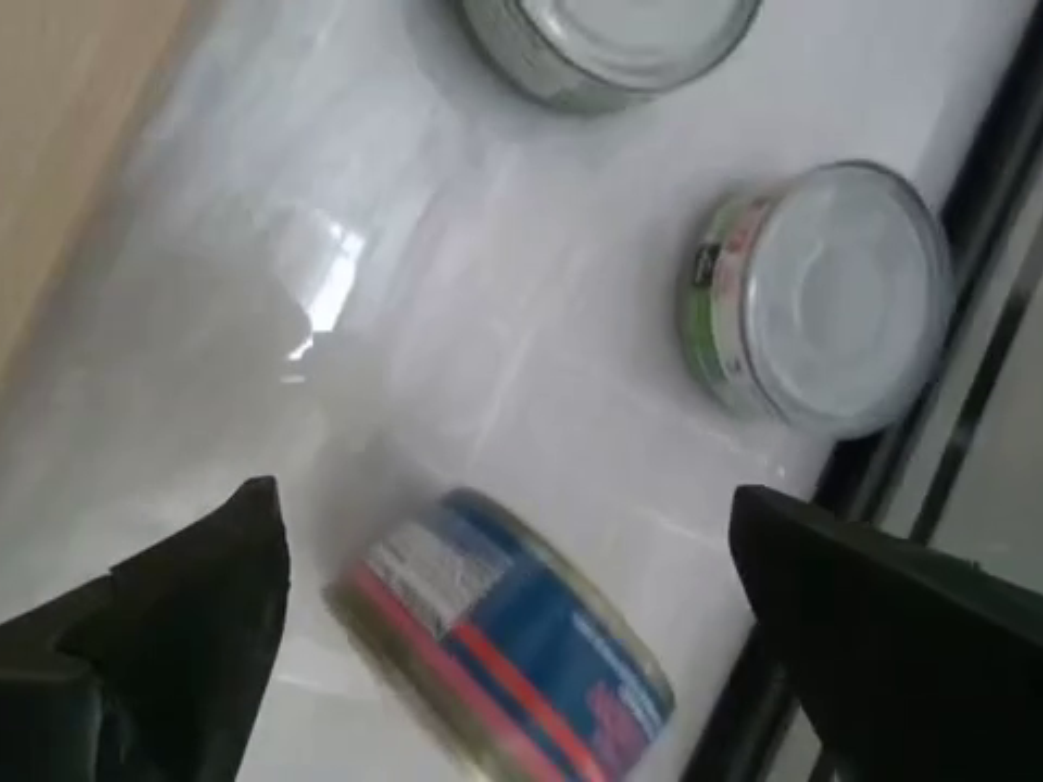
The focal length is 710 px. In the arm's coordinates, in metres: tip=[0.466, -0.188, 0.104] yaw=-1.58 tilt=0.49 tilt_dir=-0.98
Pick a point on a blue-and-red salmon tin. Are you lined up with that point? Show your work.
Blue-and-red salmon tin: pixel (479, 617)
Spot straight below the gripper: (366, 433)
Error right in the image ≈ 0.004 m
Error up in the image ≈ -0.029 m
Image right, in the arm's axes = (cos(yaw), sin(yaw)) = (cos(-1.58), sin(-1.58)) = (-0.009, -1.000)
Image up, in the arm's axes = (-sin(yaw), cos(yaw)) = (1.000, -0.009)
Move = error right × image right + error up × image up = 0.004 × (-0.009, -1.000) + (-0.029) × (1.000, -0.009) = (-0.029, -0.004) m
New position = tip + move = (0.466, -0.188) + (-0.029, -0.004) = (0.437, -0.192) m
Length of the move = √((-0.029)² + (-0.004)²) = 0.029 m
Lined up (within 0.02 m)? 0.029 ≥ 0.02, so no
